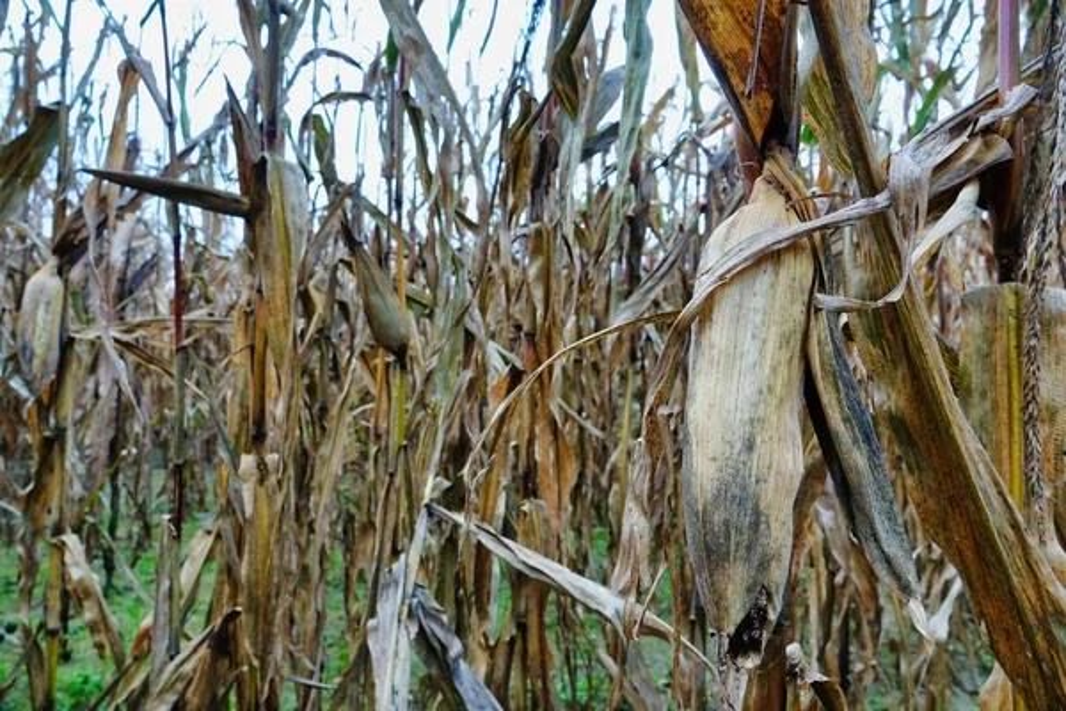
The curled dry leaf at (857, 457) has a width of 2.7 centimeters.
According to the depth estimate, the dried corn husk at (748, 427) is 59.4 centimeters from the camera.
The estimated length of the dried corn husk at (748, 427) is 25.7 centimeters.
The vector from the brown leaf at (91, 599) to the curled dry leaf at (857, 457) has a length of 123.2 centimeters.
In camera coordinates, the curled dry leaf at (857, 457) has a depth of 62.3 centimeters.
